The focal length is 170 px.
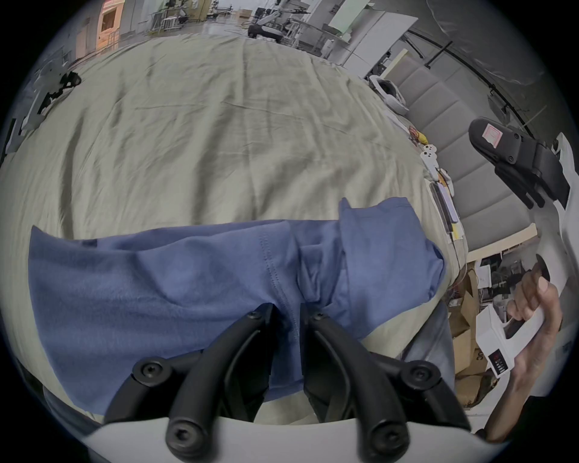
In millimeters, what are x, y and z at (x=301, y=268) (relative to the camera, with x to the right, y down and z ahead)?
(10, 30, 140)

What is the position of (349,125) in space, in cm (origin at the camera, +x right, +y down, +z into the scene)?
(12.2, -21.9, 29.2)

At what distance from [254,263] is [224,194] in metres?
0.067

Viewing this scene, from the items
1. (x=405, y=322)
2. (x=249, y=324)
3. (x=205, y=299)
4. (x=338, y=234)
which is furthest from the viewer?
(x=405, y=322)

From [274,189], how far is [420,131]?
0.941m

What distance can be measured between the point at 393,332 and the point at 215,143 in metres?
0.313

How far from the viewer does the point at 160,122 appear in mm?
133

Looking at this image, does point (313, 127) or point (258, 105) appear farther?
point (313, 127)

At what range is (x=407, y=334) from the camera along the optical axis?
18.6 cm

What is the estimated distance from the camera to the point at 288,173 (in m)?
0.177

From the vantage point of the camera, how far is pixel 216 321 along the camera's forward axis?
10.6 centimetres

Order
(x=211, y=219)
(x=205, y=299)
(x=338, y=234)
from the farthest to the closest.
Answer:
(x=338, y=234)
(x=211, y=219)
(x=205, y=299)

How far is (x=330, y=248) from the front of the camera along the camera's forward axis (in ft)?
0.504

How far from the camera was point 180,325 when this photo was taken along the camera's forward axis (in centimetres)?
9.4

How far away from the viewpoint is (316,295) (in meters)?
0.139

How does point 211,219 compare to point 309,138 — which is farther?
point 309,138

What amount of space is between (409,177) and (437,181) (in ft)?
0.959

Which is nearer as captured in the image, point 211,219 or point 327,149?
point 211,219

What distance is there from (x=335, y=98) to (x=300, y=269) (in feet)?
1.382

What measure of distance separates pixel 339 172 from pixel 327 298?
16.0 cm

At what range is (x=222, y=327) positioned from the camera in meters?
0.105

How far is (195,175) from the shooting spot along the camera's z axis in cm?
13.4

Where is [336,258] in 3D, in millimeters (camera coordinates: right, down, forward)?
(44, 24, 154)
